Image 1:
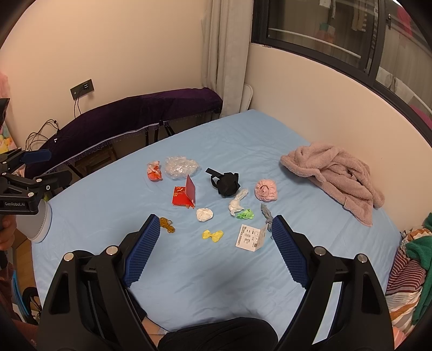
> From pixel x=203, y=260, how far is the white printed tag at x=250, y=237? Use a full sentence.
Going straight from pixel x=203, y=260 to the white printed tag at x=250, y=237 covers 17.3 centimetres.
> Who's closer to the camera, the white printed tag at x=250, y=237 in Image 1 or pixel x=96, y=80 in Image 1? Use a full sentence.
Of the white printed tag at x=250, y=237 in Image 1 and pixel x=96, y=80 in Image 1, the camera is closer to the white printed tag at x=250, y=237 in Image 1.
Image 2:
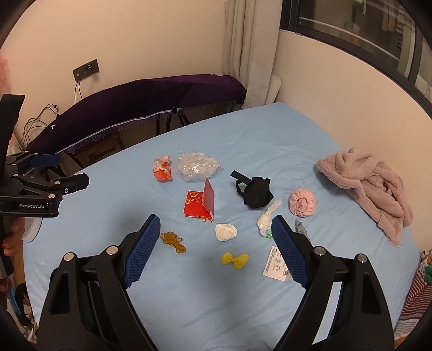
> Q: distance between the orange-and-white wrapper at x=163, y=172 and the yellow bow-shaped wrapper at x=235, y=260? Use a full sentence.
Measured in 3D, the distance from the orange-and-white wrapper at x=163, y=172 to the yellow bow-shaped wrapper at x=235, y=260 is 34.1 centimetres.
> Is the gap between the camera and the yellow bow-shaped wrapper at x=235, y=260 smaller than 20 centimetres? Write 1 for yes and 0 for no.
0
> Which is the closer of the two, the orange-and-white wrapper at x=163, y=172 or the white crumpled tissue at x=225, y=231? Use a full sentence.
Depth-wise, of the orange-and-white wrapper at x=163, y=172 and the white crumpled tissue at x=225, y=231, the nearer is the white crumpled tissue.
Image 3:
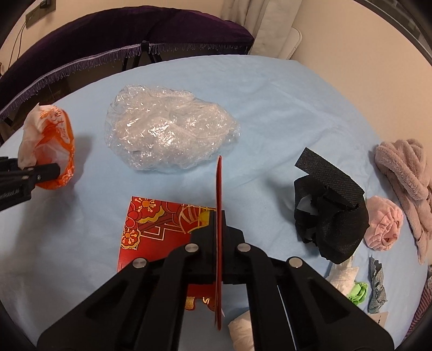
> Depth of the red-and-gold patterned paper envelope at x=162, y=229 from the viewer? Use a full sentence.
From the viewpoint of this photo, the red-and-gold patterned paper envelope at x=162, y=229 is 11.9 centimetres away.
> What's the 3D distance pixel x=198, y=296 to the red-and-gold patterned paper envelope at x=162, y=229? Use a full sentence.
distance from pixel x=198, y=296 to the red-and-gold patterned paper envelope at x=162, y=229 is roughly 5.8 centimetres
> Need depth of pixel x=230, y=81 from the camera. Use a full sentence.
The photo places pixel x=230, y=81 at a depth of 29.9 centimetres.
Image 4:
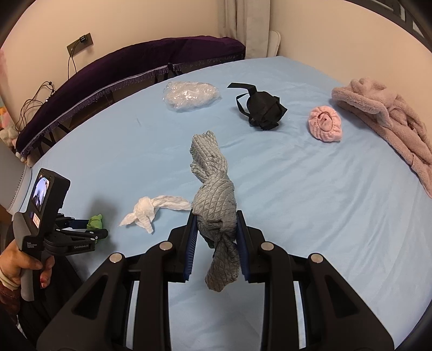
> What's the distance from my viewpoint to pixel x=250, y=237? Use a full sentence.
Looking through the camera, pixel x=250, y=237 is about 8.8 centimetres away.
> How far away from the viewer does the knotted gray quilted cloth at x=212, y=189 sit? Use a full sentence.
Along the camera's viewing axis, the knotted gray quilted cloth at x=212, y=189 is 11.8 centimetres out.
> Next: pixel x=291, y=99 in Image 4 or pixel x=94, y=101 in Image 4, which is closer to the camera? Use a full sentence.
Comparing how far pixel x=291, y=99 in Image 4 and pixel x=94, y=101 in Image 4 are from the camera, the nearer is pixel x=291, y=99 in Image 4.
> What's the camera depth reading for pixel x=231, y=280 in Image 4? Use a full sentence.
In camera coordinates, pixel x=231, y=280 in Image 4 has a depth of 10.5 centimetres.
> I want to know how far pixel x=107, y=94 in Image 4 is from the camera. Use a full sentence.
The range from the camera to pixel x=107, y=94 in Image 4 is 66.5 centimetres.
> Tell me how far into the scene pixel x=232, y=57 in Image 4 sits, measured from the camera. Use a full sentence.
The depth at pixel x=232, y=57 in Image 4 is 82.2 centimetres.
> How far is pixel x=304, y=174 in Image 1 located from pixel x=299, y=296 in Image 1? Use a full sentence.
A straight line from pixel x=304, y=174 in Image 1 to pixel x=299, y=296 in Image 1 would be 45.1 centimetres long.
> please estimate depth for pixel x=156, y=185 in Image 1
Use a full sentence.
Relative to the camera, pixel x=156, y=185 in Image 1 sits at a depth of 66.0 centimetres.
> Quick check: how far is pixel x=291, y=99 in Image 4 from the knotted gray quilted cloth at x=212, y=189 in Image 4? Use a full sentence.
The distance of pixel x=291, y=99 in Image 4 from the knotted gray quilted cloth at x=212, y=189 in Image 4 is about 45.5 centimetres.
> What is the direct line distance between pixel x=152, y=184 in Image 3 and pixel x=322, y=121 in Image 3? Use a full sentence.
The straight-line distance between pixel x=152, y=184 in Image 3 and pixel x=322, y=121 in Image 3 is 34.1 centimetres.
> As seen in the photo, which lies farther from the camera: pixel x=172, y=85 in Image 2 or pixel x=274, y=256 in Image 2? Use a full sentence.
Between pixel x=172, y=85 in Image 2 and pixel x=274, y=256 in Image 2, the greater distance from the camera belongs to pixel x=172, y=85 in Image 2.
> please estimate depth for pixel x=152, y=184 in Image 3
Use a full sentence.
Relative to the camera, pixel x=152, y=184 in Image 3 sits at a depth of 16.1 centimetres.
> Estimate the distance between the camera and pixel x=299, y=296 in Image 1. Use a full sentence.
From the lens, pixel x=299, y=296 in Image 1 is about 36.9 centimetres away.
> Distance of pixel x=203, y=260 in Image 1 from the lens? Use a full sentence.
From where the picture was taken, pixel x=203, y=260 in Image 1 is about 47.0 centimetres away.
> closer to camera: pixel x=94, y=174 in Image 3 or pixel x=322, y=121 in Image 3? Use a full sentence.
Pixel x=94, y=174 in Image 3 and pixel x=322, y=121 in Image 3 differ in depth, and the closer of them is pixel x=94, y=174 in Image 3.
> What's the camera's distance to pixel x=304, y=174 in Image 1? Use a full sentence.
The distance from the camera to pixel x=304, y=174 in Image 1 is 58.8 centimetres.
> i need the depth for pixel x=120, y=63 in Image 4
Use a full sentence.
Along the camera's viewing axis, pixel x=120, y=63 in Image 4 is 57.3 centimetres out.
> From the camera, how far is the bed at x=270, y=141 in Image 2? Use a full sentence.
The range from the camera to the bed at x=270, y=141 in Image 2 is 68.6 centimetres.
